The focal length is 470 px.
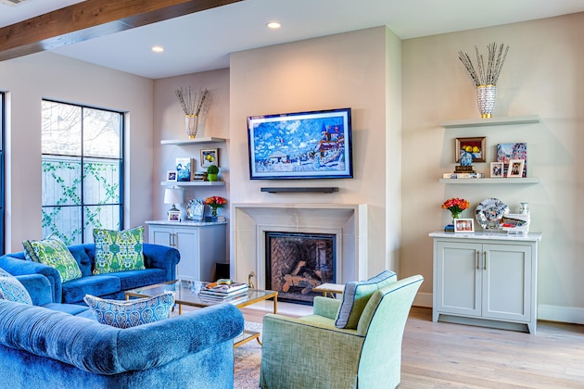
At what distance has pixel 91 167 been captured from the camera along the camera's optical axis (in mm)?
6234

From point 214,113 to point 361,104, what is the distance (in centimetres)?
238

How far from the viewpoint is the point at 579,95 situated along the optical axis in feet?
14.7

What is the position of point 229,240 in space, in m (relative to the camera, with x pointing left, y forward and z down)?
(0.85, 6.32, 0.62)

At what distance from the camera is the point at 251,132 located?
17.7 ft

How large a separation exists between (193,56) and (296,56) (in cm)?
138

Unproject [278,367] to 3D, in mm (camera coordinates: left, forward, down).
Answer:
(83, 2876, 1069)

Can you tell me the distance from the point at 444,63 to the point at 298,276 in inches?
112

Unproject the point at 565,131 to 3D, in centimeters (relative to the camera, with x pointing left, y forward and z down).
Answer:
(-266, 453, -61)

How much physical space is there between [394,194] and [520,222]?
126 centimetres

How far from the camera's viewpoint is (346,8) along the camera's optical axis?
427cm

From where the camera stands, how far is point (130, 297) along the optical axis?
3981 millimetres

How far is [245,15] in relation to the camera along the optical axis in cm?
441

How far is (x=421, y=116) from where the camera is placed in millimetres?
5154

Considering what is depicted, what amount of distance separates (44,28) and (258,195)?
2.72 metres

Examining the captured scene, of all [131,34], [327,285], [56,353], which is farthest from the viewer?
[131,34]

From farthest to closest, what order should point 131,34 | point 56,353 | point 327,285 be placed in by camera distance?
1. point 131,34
2. point 327,285
3. point 56,353

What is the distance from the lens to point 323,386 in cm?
269

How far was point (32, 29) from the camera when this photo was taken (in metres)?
4.36

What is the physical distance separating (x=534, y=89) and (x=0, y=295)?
4.81 meters

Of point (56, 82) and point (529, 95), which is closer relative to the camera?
point (529, 95)

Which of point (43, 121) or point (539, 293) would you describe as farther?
point (43, 121)
